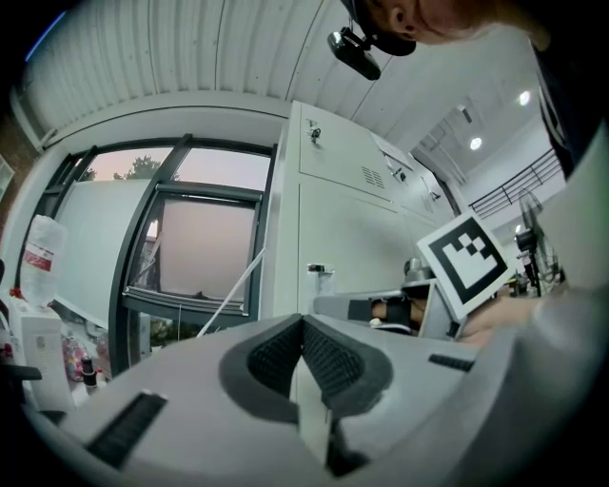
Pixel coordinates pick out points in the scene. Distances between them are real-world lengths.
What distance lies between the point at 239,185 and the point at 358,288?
122.7cm

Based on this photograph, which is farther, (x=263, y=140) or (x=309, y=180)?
(x=263, y=140)

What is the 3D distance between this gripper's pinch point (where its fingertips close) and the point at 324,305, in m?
0.043

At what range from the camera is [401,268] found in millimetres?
257

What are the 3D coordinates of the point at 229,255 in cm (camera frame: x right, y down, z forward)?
(-51.2, 8.2, 93.2)

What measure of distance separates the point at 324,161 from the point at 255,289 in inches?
30.23

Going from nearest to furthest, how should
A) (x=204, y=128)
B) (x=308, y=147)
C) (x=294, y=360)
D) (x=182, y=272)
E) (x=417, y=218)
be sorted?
(x=294, y=360) → (x=308, y=147) → (x=417, y=218) → (x=182, y=272) → (x=204, y=128)

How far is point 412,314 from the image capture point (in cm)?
9.3

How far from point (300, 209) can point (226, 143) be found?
1576 millimetres

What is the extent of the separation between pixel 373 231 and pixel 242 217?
0.981 meters

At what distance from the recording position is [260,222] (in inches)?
37.98

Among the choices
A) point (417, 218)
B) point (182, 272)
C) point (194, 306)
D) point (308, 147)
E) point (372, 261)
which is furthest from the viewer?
point (182, 272)

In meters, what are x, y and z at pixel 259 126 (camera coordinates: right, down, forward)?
(-0.415, -1.092, 1.095)

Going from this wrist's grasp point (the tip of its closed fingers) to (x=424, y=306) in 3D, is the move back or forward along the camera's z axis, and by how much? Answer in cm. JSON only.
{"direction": "back", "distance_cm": 2.4}

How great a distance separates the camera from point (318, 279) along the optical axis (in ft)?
0.634

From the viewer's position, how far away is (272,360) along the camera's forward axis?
0.065 m

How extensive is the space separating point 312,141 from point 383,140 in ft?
1.528

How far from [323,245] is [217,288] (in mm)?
941

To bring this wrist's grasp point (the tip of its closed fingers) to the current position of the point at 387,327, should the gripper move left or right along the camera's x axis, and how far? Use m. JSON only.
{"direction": "right", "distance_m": 0.061}

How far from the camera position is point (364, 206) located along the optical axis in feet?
0.937

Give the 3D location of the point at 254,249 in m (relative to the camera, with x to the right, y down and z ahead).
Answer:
(-0.324, 0.040, 0.917)

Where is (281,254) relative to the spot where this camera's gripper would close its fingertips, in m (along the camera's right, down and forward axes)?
(-0.038, -0.039, 0.079)

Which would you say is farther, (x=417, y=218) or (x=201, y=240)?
(x=201, y=240)

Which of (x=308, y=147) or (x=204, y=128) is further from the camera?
(x=204, y=128)

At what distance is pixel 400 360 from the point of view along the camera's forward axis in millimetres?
40

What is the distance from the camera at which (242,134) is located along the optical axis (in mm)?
1142

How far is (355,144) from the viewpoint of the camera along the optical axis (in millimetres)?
398
